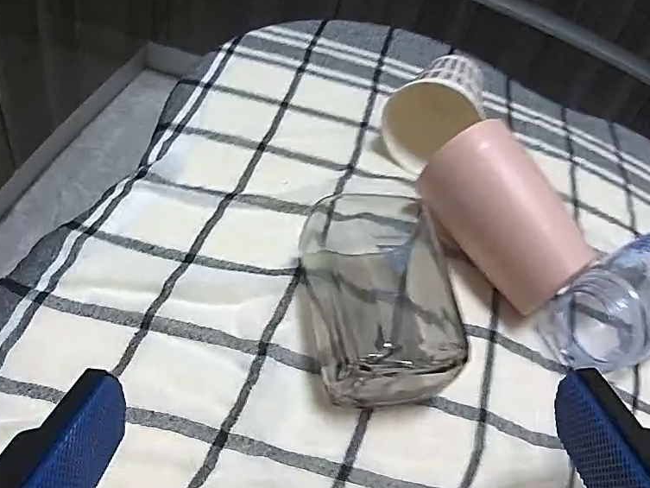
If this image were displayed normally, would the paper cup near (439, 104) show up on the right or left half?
Right
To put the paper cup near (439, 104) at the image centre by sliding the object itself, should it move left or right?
Left
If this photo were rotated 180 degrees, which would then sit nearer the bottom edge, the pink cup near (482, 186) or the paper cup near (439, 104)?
The paper cup
